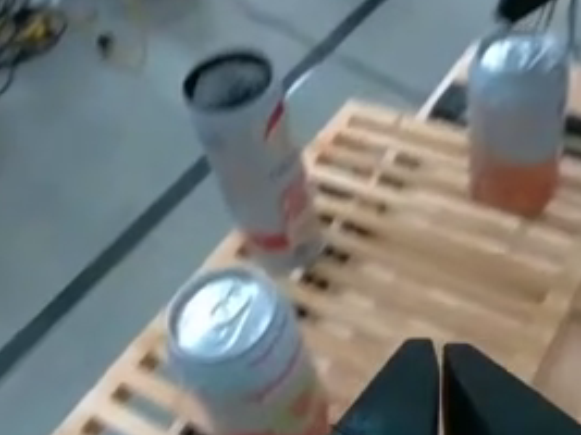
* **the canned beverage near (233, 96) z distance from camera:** 40.1 cm
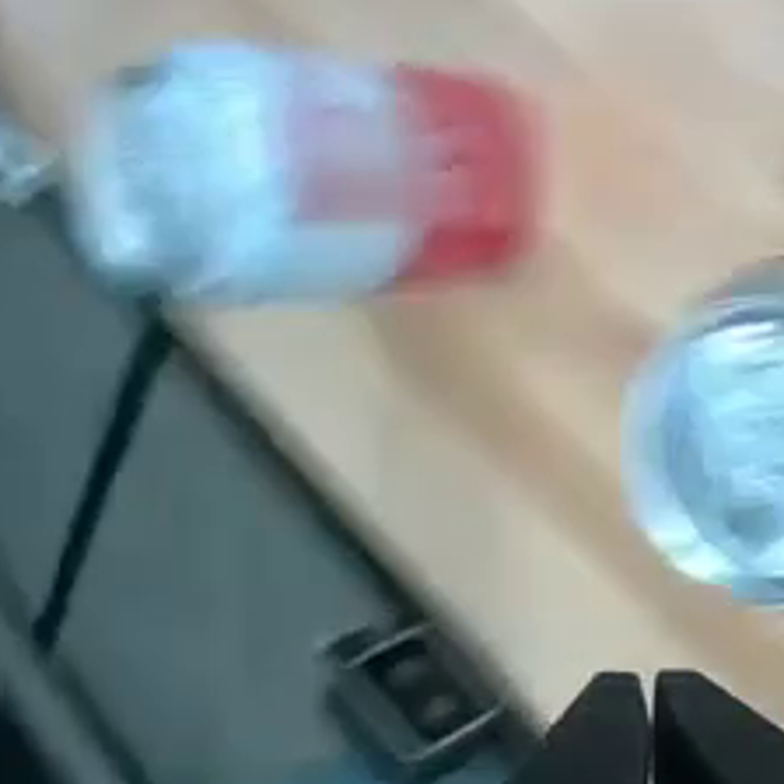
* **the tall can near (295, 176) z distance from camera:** 27.6 cm
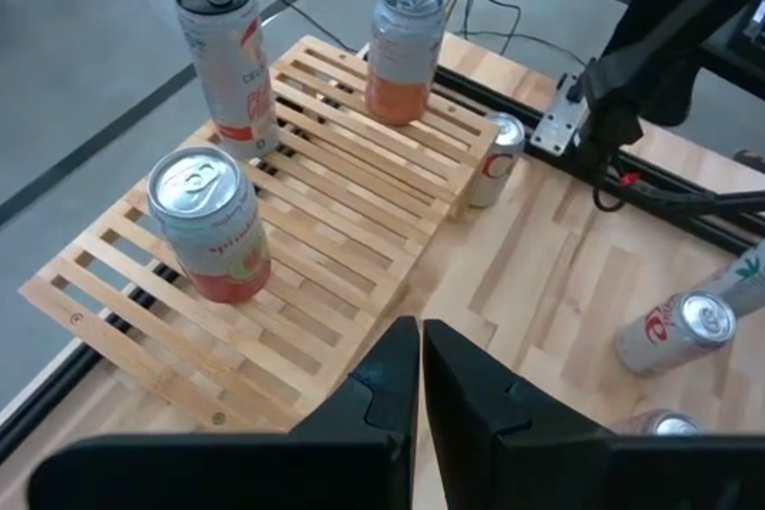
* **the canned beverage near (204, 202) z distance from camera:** 27.5 cm
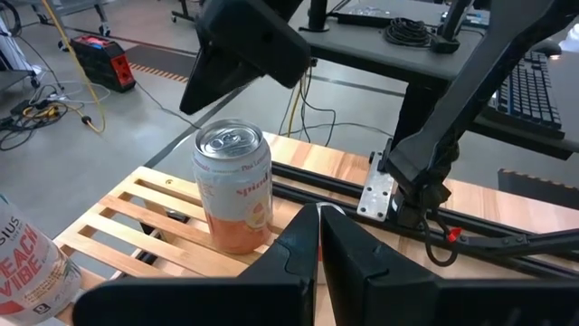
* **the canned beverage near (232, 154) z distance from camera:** 22.9 cm
